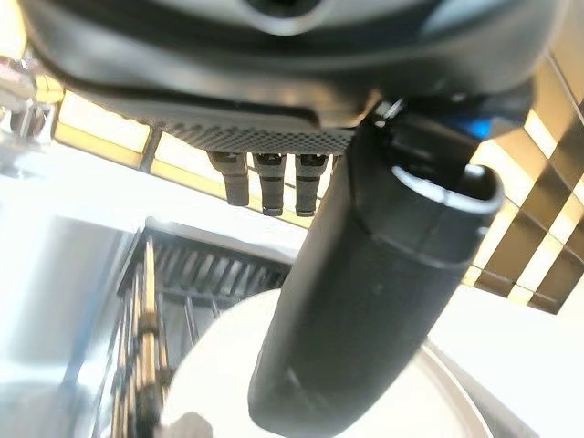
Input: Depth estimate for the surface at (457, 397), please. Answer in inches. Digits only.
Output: 7.8
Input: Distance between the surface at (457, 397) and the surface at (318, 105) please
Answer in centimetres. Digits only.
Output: 22.8
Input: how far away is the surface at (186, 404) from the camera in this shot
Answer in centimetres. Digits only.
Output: 16.0
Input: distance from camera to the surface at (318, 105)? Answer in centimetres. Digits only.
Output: 5.7
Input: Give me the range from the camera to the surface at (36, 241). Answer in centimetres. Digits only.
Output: 26.1
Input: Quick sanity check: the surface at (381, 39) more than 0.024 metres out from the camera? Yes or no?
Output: yes
